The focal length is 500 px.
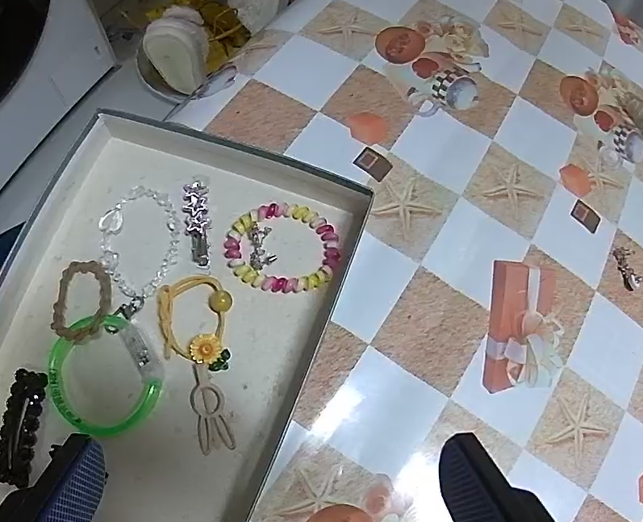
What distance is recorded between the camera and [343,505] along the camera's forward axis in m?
0.279

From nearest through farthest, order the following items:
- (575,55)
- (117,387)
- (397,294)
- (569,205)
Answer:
(117,387) → (397,294) → (569,205) → (575,55)

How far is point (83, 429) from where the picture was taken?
27.2 centimetres

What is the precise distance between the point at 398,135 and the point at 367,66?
75mm

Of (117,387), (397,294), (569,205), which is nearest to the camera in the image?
(117,387)

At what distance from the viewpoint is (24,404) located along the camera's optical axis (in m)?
0.278

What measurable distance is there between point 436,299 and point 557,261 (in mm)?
106

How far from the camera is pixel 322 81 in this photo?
0.392 meters

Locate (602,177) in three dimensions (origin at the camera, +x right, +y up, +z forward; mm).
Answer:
(245, 77, 379)

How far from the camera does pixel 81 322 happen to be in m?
0.284

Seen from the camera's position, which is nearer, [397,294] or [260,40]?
[397,294]

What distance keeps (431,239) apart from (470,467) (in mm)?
260

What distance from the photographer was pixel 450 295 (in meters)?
0.333

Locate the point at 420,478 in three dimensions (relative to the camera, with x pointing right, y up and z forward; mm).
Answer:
(65, -135, 287)

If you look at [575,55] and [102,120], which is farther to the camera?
[575,55]

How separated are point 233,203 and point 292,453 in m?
0.173

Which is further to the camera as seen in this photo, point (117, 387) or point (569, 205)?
point (569, 205)

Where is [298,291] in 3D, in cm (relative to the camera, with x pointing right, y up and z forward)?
(-1.5, -2.0, 32.0)

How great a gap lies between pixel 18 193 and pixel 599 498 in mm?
1160

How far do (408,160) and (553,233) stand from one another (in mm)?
126

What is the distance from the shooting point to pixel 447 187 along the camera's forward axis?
363 mm

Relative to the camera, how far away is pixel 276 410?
0.295 meters

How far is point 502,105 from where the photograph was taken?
0.400 metres
